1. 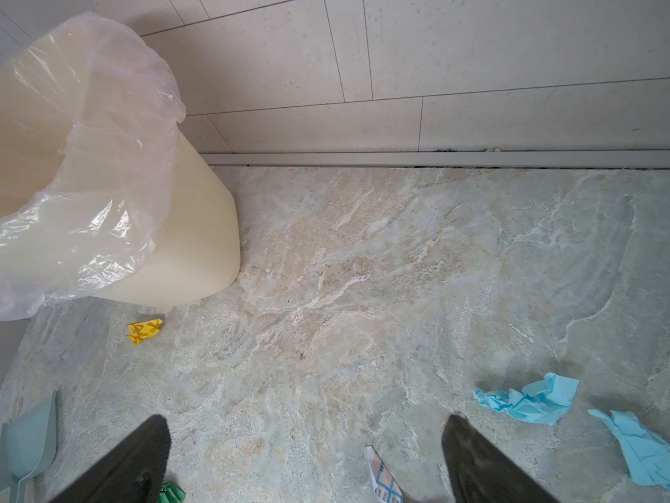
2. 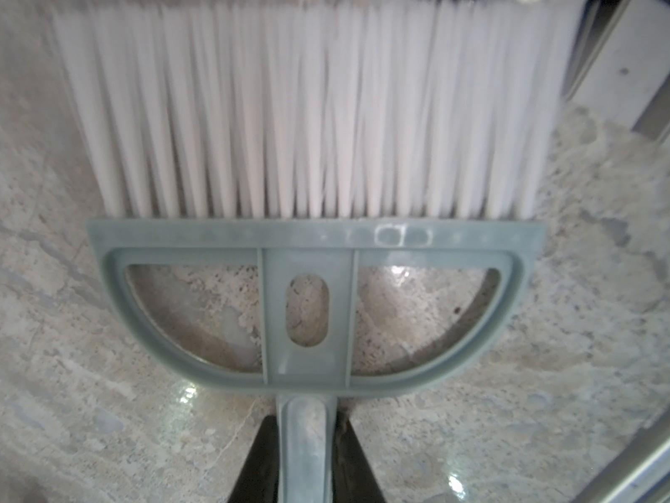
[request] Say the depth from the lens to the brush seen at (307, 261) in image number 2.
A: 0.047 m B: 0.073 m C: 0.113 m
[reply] B
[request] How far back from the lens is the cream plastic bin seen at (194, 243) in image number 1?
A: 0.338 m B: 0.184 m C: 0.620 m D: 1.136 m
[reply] A
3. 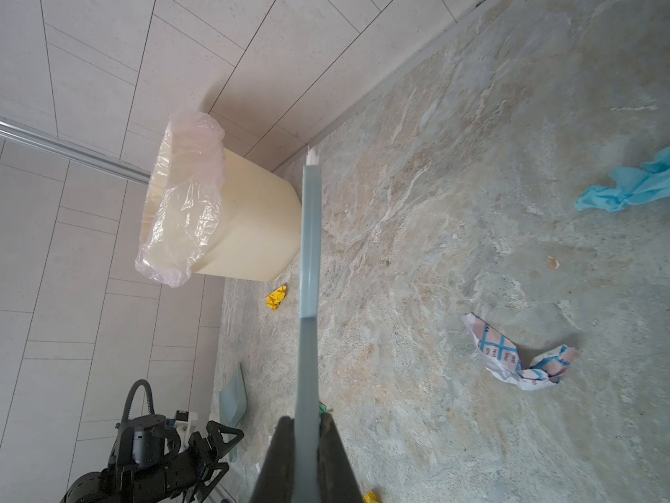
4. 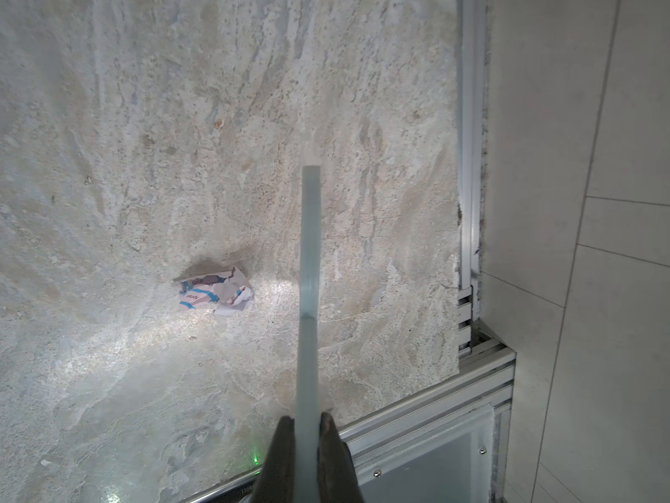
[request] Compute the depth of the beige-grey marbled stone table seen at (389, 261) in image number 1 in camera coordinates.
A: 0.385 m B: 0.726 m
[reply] A
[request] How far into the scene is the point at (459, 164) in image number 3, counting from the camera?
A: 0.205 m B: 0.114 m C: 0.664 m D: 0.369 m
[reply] D
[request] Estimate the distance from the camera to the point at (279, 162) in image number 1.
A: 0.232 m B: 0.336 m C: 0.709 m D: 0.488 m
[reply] D
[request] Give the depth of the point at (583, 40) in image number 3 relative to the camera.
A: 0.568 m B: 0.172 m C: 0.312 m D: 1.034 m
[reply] C
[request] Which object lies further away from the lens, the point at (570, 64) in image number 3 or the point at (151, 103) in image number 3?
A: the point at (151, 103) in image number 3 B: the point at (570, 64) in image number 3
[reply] A
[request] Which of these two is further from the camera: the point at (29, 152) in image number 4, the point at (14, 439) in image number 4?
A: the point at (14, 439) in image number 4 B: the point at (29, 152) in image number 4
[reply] A
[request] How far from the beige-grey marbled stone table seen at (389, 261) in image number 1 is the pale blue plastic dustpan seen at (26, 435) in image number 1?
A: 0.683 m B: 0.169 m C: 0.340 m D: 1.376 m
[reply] A
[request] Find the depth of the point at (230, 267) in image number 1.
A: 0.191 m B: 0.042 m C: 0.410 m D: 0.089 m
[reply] C
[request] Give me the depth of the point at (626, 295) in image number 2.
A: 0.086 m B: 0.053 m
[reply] A
